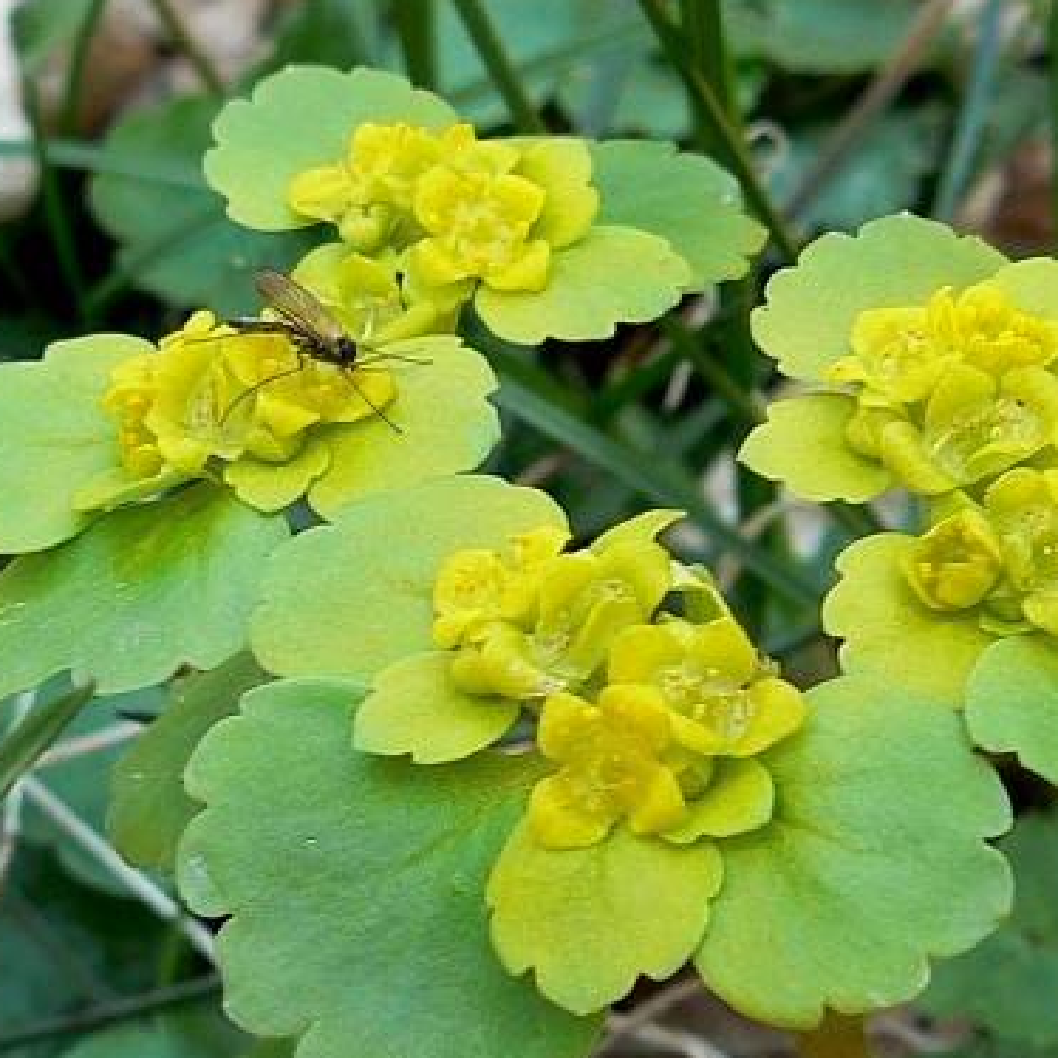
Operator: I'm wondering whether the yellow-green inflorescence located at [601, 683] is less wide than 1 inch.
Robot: Yes.
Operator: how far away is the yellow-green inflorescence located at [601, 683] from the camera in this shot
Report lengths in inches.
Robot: Approximately 4.3 inches.
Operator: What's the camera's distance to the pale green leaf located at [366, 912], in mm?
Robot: Approximately 108 millimetres.
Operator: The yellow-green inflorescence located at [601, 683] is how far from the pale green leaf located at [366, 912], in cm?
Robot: Approximately 1.2 centimetres.
